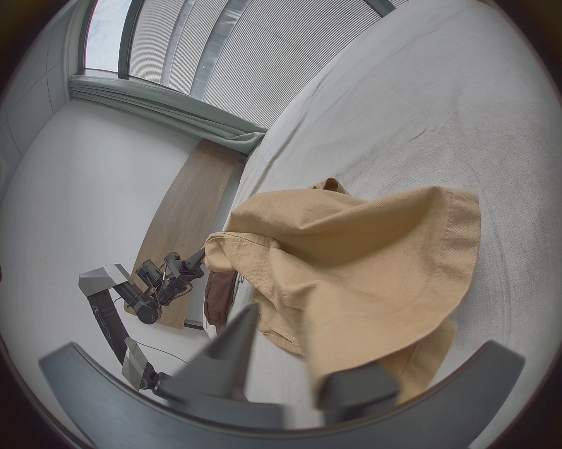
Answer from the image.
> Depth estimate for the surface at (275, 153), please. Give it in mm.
approx. 590mm
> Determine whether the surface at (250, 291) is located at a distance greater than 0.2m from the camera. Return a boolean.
true
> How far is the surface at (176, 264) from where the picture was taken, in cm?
approx. 32.6cm
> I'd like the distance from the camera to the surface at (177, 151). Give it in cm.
approx. 108.7cm
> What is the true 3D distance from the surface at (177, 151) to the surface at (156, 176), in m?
approx. 0.311m
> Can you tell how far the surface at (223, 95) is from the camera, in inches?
approx. 35.9in
